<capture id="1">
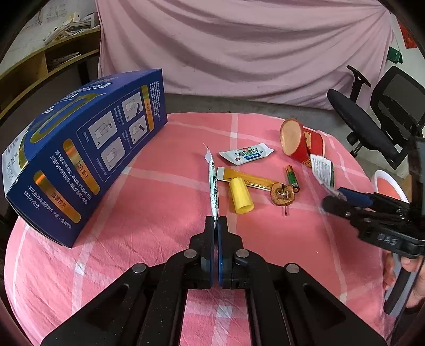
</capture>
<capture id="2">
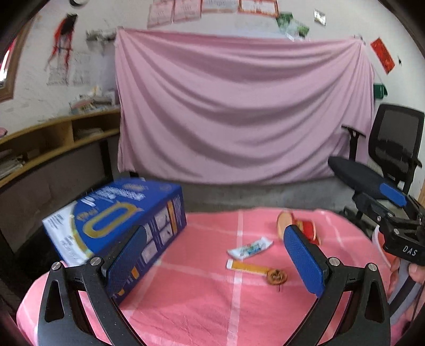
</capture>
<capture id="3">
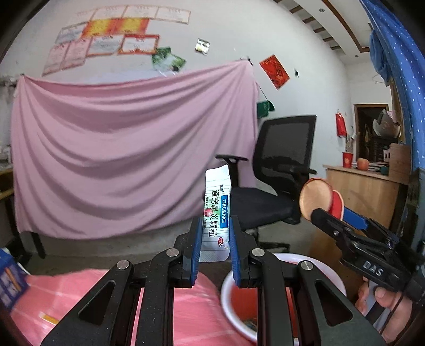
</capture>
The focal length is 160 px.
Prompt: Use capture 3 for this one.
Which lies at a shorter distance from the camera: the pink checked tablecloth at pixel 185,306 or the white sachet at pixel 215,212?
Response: The white sachet

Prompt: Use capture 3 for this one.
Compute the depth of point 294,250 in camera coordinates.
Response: 1077 mm

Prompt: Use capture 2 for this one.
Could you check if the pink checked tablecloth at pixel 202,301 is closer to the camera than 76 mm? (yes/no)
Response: No

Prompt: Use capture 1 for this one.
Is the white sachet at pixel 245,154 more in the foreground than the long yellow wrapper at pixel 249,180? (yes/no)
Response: No

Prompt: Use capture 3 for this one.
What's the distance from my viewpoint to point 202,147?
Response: 1022 mm

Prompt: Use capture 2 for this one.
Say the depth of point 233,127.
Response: 904 mm

